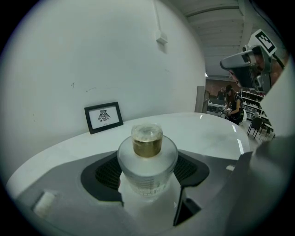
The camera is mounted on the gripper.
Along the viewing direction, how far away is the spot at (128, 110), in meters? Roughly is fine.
0.37

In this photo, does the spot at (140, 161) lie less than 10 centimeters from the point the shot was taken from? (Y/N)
Y

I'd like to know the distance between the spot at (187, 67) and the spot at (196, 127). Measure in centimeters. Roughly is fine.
81

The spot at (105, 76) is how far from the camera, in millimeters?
259

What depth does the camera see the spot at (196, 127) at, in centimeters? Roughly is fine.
29

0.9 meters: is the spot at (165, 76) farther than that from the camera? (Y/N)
N

